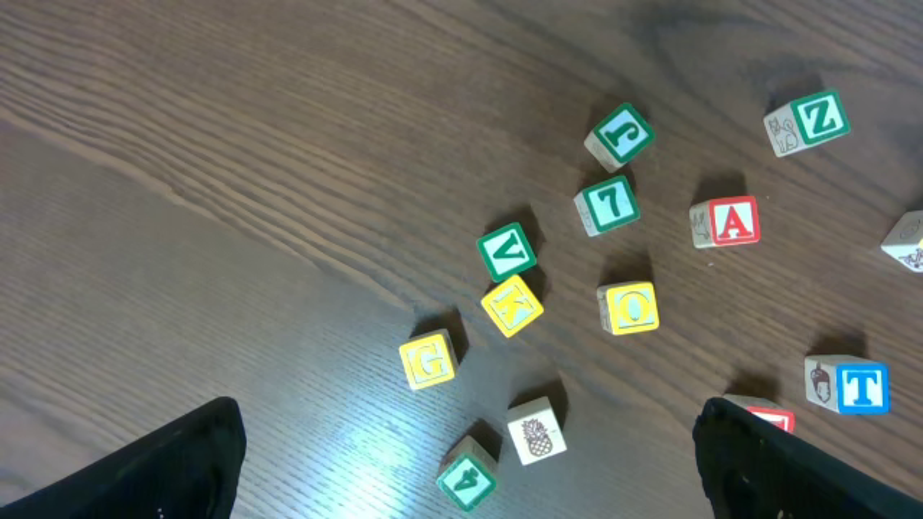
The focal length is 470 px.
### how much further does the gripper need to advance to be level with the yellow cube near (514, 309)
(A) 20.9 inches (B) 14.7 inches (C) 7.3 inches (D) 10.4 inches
C

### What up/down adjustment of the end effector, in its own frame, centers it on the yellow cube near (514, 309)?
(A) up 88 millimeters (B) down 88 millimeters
B

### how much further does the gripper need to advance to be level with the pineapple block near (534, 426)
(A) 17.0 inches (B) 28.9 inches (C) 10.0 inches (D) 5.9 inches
D

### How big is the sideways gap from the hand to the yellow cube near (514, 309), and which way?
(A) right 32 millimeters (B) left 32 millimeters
A

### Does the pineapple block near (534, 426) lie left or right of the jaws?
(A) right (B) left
A

